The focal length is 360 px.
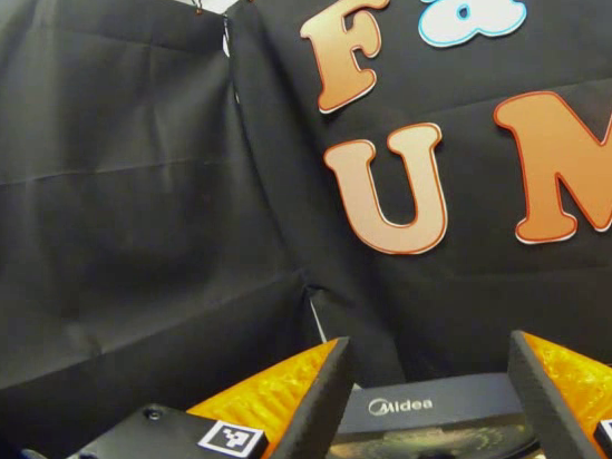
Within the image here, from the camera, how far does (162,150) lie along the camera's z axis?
83.1cm

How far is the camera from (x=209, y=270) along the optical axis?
0.865 m

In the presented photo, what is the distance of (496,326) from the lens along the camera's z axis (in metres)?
0.696

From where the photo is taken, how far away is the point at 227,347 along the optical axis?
832 millimetres

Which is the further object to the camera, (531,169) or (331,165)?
(331,165)

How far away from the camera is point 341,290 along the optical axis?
106.0 cm

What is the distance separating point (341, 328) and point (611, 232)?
837mm

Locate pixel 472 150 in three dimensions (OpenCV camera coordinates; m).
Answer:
(0.328, -0.178, 0.639)

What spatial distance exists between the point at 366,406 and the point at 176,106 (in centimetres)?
94.0

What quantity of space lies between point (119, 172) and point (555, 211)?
2.990 ft

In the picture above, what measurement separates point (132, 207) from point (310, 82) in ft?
1.990

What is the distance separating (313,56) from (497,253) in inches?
30.53

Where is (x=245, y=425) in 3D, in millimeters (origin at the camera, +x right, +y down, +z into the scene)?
(-23, 66, 93)

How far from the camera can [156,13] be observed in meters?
0.838

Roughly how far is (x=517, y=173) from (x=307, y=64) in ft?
2.258

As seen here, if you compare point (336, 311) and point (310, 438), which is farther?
point (336, 311)

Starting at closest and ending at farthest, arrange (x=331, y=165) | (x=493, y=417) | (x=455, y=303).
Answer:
(x=493, y=417)
(x=455, y=303)
(x=331, y=165)

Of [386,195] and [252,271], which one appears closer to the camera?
[386,195]

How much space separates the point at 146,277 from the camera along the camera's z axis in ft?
2.380

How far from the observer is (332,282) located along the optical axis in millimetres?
1066

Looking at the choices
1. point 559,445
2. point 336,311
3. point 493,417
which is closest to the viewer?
point 559,445

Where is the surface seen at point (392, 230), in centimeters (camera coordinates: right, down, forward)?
(20.9, 0.3, 84.3)

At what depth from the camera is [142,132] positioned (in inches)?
31.15
